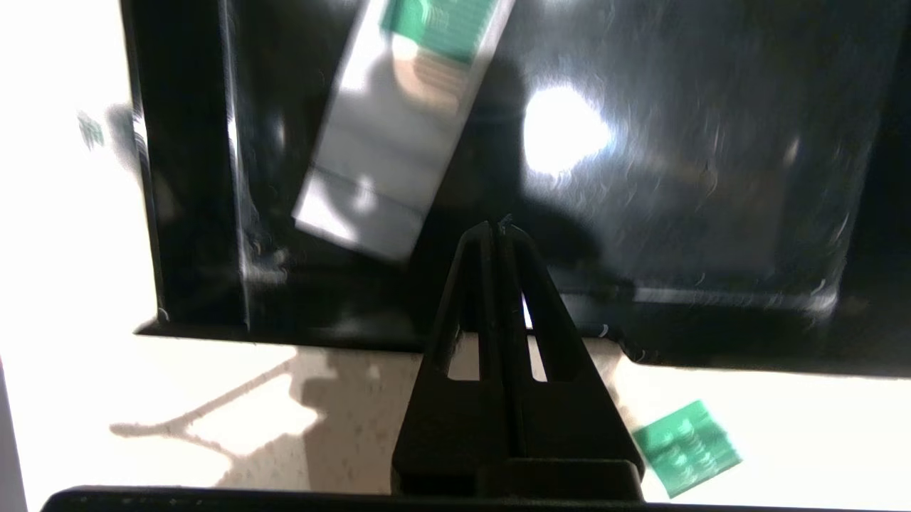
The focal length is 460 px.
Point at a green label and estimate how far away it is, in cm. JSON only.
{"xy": [685, 445], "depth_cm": 15.4}
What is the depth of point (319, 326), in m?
0.16
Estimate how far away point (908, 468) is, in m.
0.16
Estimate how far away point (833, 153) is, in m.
0.14
